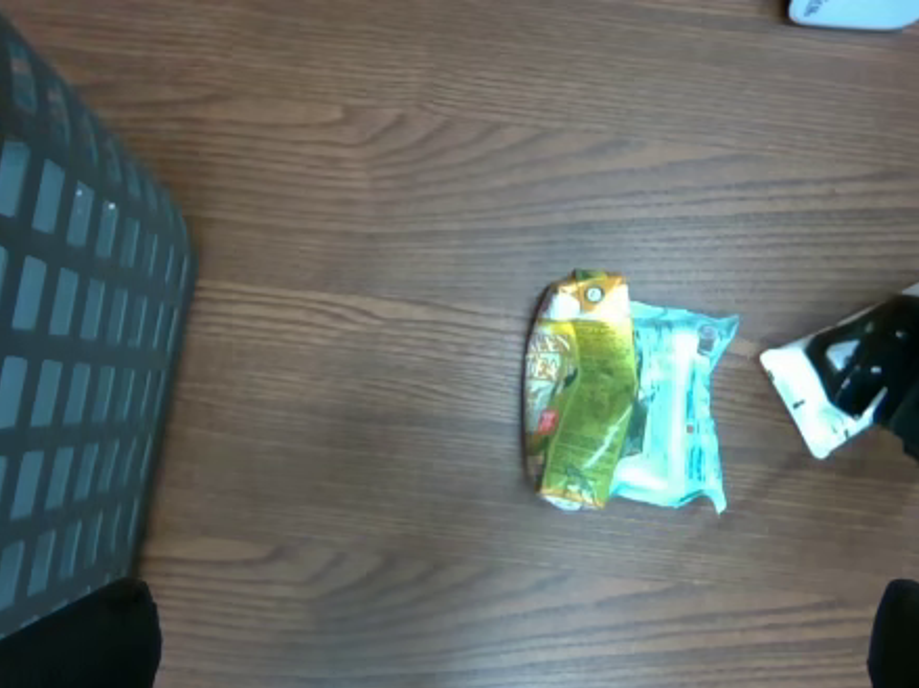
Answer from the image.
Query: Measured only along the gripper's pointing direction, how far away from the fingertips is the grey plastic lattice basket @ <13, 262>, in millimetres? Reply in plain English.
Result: The remaining forward travel before the fingers are even with the grey plastic lattice basket @ <13, 262> is 153 millimetres.
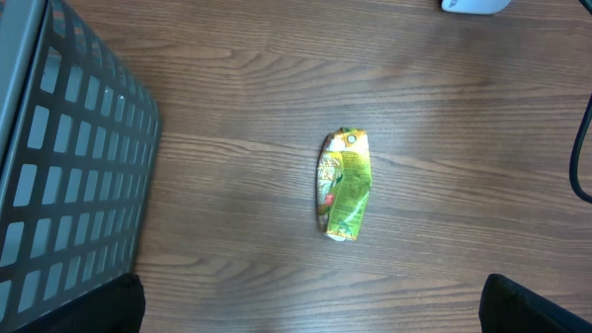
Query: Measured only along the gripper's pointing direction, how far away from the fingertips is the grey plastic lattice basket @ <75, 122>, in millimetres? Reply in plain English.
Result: The remaining forward travel before the fingers are even with the grey plastic lattice basket @ <75, 122> is 153 millimetres.
